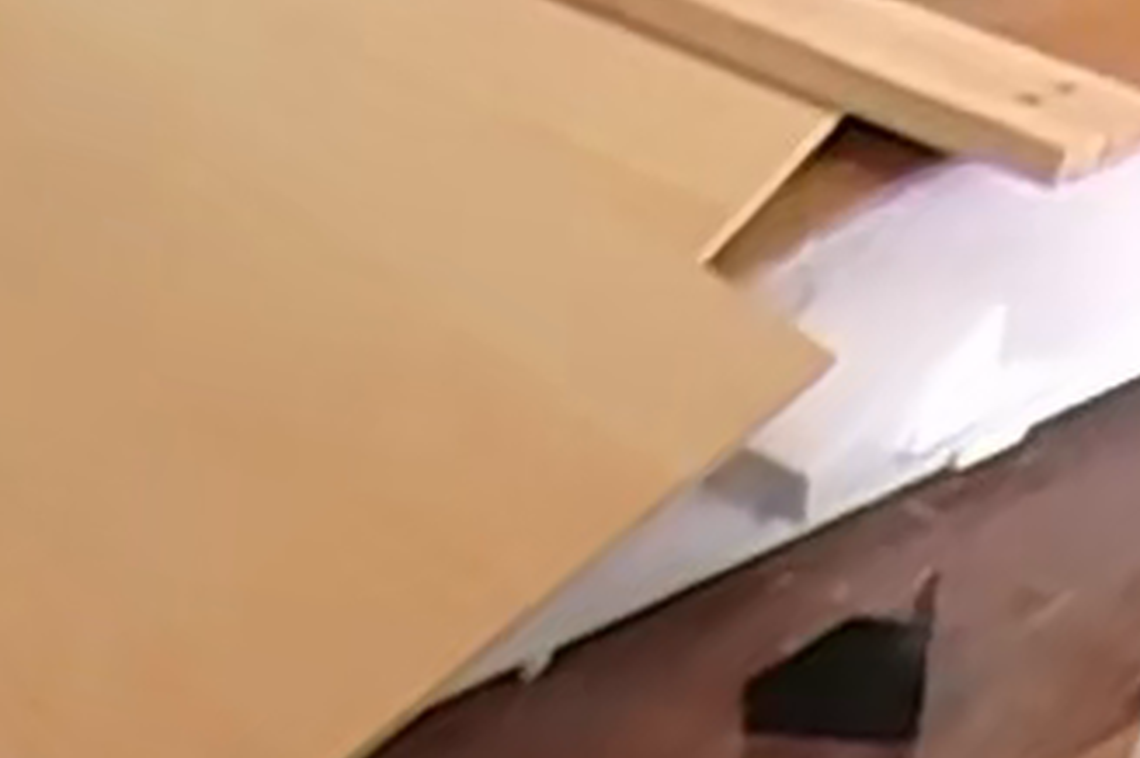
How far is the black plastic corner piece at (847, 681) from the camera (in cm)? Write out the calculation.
Edges: (743, 687), (926, 687)
Physical size ~ 5.8 cm
Size in the image = 926 - 743 = 183 px
Focal length ~ 2230 px
Depth = focal length * physical size / size in the image = 2230 * 5.8 / 183 = 70.7 cm
